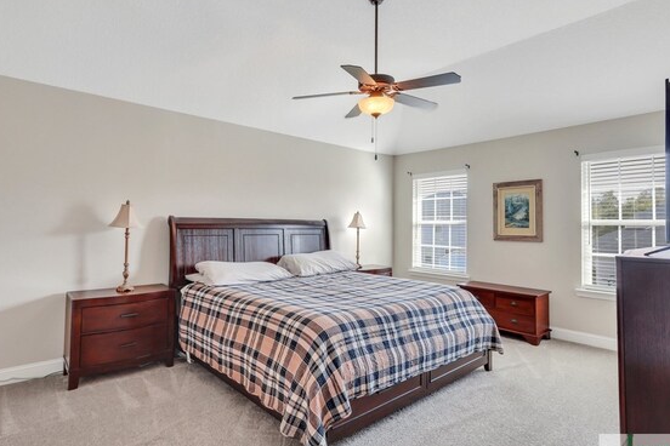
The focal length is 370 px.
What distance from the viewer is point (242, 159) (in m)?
4.53

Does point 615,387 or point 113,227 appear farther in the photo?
point 113,227

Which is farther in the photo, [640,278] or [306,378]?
[306,378]

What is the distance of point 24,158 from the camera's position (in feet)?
10.4

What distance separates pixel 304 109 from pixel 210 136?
3.70 feet

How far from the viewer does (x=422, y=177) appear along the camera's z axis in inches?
232

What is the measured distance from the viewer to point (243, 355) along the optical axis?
8.62ft

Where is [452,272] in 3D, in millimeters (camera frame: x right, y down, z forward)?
(1734, 730, 5522)

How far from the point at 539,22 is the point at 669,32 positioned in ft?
3.21

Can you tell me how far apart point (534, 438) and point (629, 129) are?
3.40m

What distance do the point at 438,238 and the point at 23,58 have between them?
516cm

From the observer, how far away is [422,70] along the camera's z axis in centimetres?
384

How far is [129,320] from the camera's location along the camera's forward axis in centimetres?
324

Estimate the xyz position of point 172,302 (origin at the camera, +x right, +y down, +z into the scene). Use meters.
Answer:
(-1.53, 0.75, 3.52)

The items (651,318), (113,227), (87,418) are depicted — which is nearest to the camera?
(651,318)

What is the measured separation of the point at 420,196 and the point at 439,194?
36cm

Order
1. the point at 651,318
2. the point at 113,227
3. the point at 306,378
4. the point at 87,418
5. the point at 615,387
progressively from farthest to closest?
the point at 113,227
the point at 615,387
the point at 87,418
the point at 306,378
the point at 651,318

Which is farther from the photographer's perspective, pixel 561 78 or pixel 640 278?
pixel 561 78

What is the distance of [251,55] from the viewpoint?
11.2 ft

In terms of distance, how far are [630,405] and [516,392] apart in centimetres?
173

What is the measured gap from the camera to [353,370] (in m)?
2.22

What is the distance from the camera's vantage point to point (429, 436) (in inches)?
91.3

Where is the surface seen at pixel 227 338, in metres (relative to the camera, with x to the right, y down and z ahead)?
(-0.82, 0.88, 2.83)
